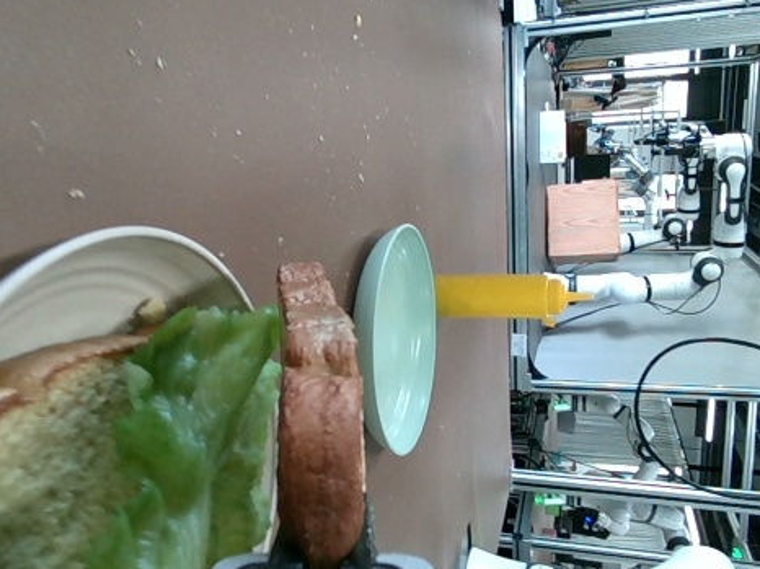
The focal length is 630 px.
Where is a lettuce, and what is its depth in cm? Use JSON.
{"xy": [191, 441], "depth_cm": 21.6}
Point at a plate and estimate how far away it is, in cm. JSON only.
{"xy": [393, 313], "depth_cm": 57.9}
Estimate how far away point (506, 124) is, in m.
1.49
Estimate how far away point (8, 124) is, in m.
0.20
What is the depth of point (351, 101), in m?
0.49
